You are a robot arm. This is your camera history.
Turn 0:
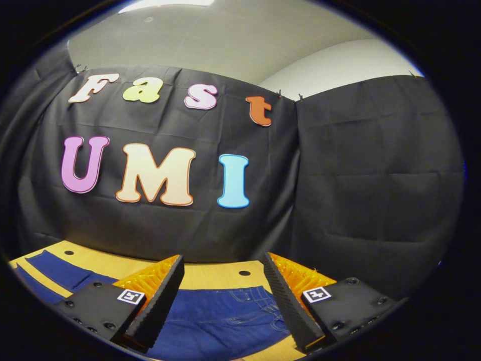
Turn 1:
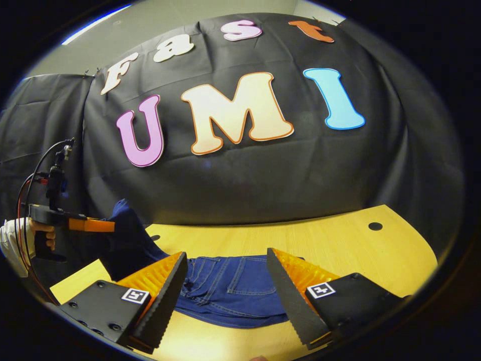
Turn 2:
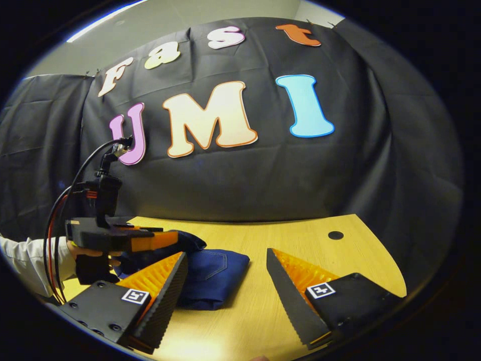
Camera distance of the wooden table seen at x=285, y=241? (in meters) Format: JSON {"value_m": 0.468}
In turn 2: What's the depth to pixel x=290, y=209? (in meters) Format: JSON {"value_m": 0.604}
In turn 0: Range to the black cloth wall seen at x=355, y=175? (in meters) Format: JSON {"value_m": 0.790}
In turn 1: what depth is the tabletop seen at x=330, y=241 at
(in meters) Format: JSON {"value_m": 0.397}
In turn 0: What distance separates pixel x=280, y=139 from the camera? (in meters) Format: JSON {"value_m": 1.069}
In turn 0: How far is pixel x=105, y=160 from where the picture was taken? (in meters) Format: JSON {"value_m": 0.532}
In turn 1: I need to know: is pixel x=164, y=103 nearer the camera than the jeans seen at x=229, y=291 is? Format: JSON {"value": false}
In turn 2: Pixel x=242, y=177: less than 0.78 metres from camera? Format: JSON {"value": true}
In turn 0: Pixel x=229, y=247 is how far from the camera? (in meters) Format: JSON {"value_m": 0.796}
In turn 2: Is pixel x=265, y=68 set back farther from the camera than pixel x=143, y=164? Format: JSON {"value": false}
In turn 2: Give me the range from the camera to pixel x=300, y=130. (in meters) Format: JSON {"value_m": 0.531}
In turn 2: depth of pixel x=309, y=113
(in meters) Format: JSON {"value_m": 0.518}
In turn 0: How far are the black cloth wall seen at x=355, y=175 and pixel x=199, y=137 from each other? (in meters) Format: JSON {"value_m": 0.939}
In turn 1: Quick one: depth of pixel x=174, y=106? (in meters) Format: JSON {"value_m": 0.525}
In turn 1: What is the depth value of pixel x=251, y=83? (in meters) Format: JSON {"value_m": 0.484}
